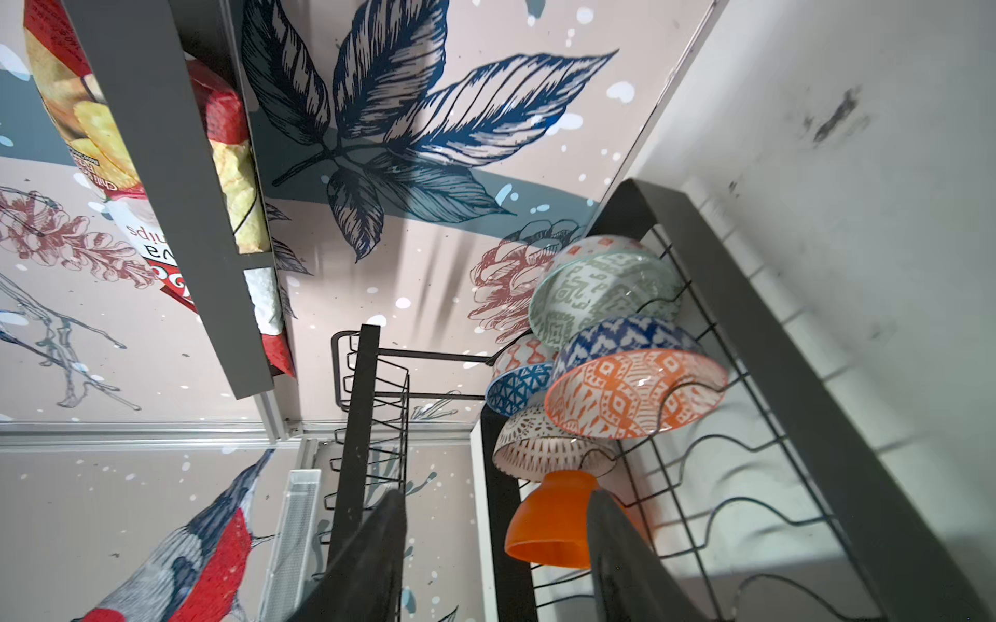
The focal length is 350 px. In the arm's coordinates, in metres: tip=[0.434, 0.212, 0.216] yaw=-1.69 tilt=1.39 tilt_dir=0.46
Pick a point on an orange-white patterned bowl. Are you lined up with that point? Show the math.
Orange-white patterned bowl: pixel (634, 394)
Where the gripper would land if lowered vertically: (929, 503)
Error right in the picture ≈ -0.130 m
Error up in the picture ≈ 0.077 m
Picture right, in the arm's axes = (cos(yaw), sin(yaw)) = (cos(-1.69), sin(-1.69)) = (-0.119, -0.993)
Picture up, in the arm's axes = (-sin(yaw), cos(yaw)) = (0.993, -0.119)
Move = error right * picture right + error up * picture up = -0.130 * (-0.119, -0.993) + 0.077 * (0.993, -0.119) = (0.092, 0.120) m
Target = tip + move = (0.434, 0.212) + (0.092, 0.120) = (0.526, 0.332) m
Distance to move = sqrt(0.092^2 + 0.120^2) = 0.151 m
Lined up (within 0.02 m)? 0.151 >= 0.02, so no
